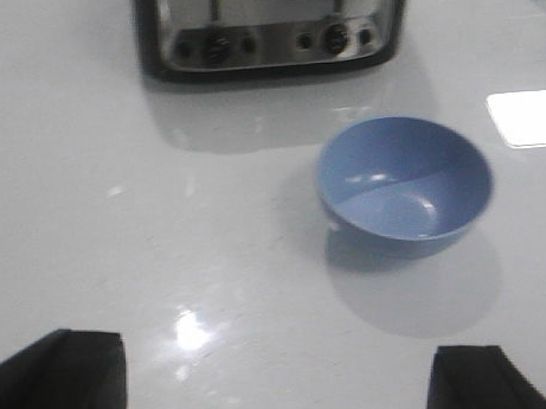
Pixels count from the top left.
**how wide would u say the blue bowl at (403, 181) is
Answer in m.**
0.129 metres, roughly.

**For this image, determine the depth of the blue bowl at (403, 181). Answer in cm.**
That's 50.0 centimetres.

